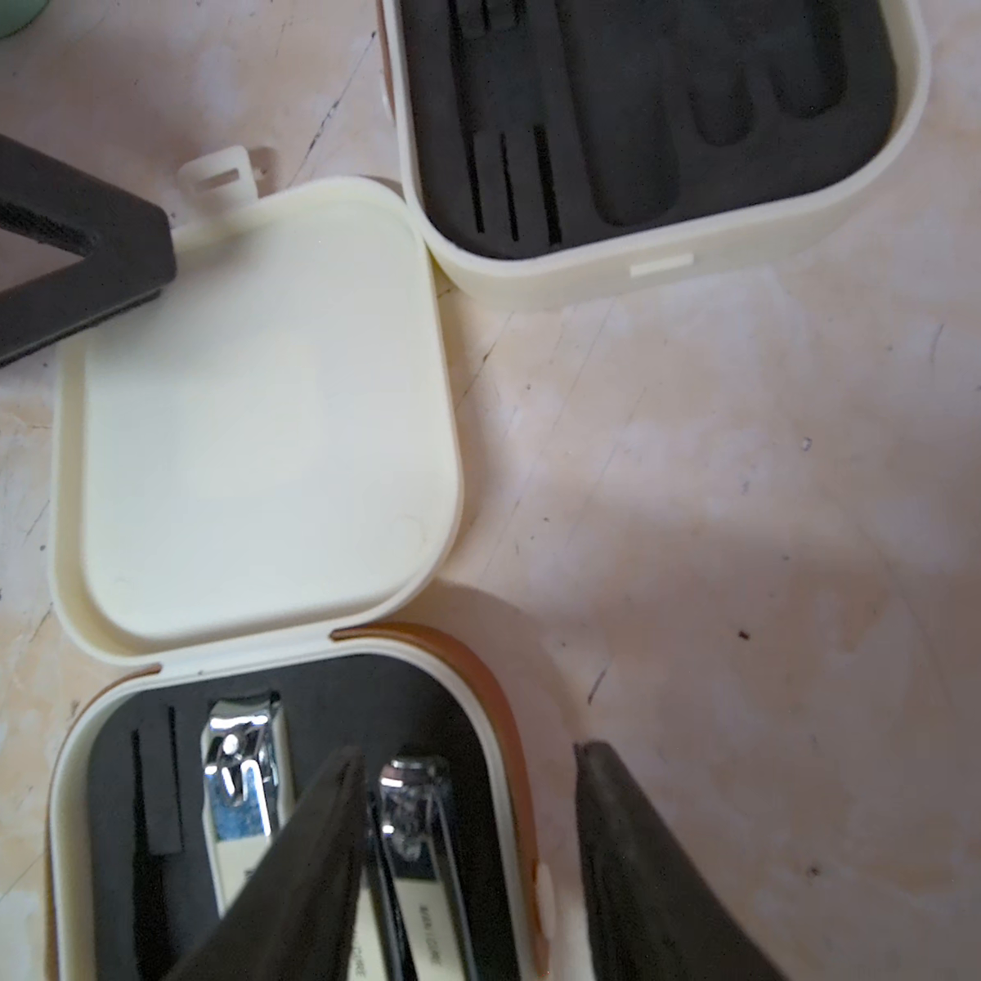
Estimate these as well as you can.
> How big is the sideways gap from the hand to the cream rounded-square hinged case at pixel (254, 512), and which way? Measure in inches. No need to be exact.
left by 2 in
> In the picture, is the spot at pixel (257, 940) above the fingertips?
no
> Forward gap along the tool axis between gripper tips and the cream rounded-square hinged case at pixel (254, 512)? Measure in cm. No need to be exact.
around 6 cm
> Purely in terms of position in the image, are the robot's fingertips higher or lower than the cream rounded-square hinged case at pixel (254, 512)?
lower
